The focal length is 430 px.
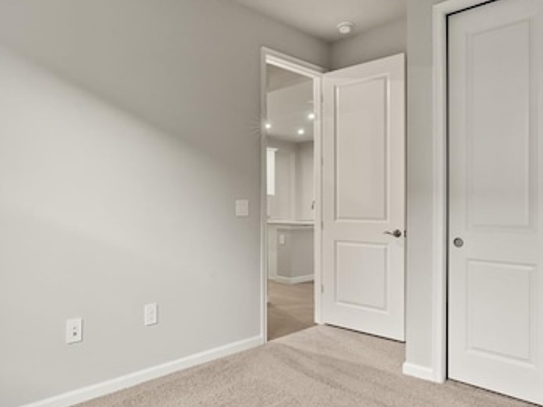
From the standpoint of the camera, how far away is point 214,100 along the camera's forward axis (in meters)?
3.14

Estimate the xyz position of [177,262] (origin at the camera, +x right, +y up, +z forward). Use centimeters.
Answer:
(-64, -40, 288)

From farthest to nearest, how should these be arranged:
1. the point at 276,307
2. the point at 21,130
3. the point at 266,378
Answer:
the point at 276,307
the point at 266,378
the point at 21,130

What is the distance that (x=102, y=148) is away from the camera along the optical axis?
2482 mm

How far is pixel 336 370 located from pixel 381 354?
1.65 feet

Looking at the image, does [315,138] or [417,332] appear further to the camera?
[315,138]

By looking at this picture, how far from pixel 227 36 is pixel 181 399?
2.50m

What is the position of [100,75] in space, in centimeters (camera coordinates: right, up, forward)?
(-100, 75, 250)

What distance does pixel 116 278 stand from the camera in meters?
2.55

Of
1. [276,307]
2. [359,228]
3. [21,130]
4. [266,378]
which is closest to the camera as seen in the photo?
[21,130]

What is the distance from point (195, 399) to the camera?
7.92ft

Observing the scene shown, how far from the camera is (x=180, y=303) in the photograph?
9.50 feet

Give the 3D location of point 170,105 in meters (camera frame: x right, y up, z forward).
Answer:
(-0.67, 0.65, 2.85)

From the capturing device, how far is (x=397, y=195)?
11.7 ft

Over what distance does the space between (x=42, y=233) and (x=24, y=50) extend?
95 centimetres

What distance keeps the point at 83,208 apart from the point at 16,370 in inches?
35.4

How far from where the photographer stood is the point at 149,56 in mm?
2742

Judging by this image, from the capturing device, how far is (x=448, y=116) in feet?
9.15

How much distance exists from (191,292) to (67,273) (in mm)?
877

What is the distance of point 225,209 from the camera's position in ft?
10.5

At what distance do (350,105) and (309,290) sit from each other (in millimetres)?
3036

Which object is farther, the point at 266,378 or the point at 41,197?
the point at 266,378

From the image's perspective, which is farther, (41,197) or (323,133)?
(323,133)
